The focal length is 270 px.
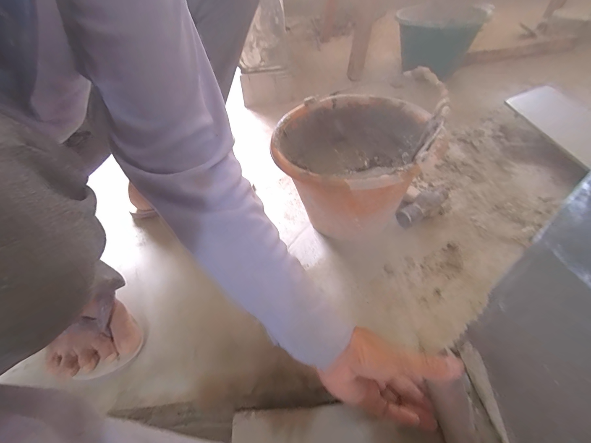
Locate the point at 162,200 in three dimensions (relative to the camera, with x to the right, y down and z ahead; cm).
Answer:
(-11.9, -1.9, 24.5)

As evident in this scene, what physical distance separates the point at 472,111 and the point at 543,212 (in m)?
0.405

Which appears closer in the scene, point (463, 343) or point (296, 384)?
point (463, 343)

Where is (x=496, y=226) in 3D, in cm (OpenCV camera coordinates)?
(35.8, 0.9, 48.8)

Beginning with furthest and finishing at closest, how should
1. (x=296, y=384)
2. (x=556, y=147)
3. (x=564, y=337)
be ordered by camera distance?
1. (x=556, y=147)
2. (x=296, y=384)
3. (x=564, y=337)

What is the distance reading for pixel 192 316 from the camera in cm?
41.1

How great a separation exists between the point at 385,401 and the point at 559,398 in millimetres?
188

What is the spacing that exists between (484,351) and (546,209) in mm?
436

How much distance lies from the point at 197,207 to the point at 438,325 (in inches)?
13.81

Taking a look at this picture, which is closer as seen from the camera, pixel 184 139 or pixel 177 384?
pixel 184 139

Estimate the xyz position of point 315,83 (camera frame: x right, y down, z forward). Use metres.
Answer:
(0.072, -0.486, 0.966)

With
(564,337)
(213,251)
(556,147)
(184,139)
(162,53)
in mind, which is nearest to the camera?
(564,337)

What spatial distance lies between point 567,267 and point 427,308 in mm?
281

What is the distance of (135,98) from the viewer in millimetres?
196

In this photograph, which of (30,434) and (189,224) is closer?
(30,434)

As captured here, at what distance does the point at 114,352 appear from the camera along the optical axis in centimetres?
36.4

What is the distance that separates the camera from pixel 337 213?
41.8 centimetres

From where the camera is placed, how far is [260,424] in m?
0.331

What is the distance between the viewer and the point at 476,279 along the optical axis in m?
0.418

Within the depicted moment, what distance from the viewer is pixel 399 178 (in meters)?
0.331

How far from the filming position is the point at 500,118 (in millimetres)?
727

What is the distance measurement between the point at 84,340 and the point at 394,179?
1.489 feet

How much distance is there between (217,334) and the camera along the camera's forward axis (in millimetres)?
387
